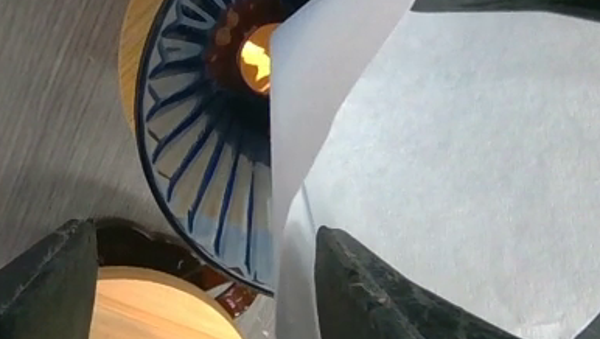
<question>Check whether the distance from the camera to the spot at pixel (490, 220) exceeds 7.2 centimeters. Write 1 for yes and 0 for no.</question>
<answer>1</answer>
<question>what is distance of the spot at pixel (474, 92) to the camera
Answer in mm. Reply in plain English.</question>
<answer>The spot at pixel (474, 92) sits 151 millimeters from the camera.</answer>
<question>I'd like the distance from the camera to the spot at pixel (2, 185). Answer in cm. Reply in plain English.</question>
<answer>The estimated depth of the spot at pixel (2, 185) from the camera is 32.1 centimeters.</answer>
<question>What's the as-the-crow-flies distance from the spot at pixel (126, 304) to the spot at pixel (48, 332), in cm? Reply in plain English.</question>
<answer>The direct distance between the spot at pixel (126, 304) and the spot at pixel (48, 332) works out to 15.9 centimeters.</answer>
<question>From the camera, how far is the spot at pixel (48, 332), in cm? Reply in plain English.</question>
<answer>The estimated depth of the spot at pixel (48, 332) from the camera is 10.1 centimeters.</answer>
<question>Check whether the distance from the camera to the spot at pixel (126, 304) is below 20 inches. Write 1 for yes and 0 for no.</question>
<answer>1</answer>
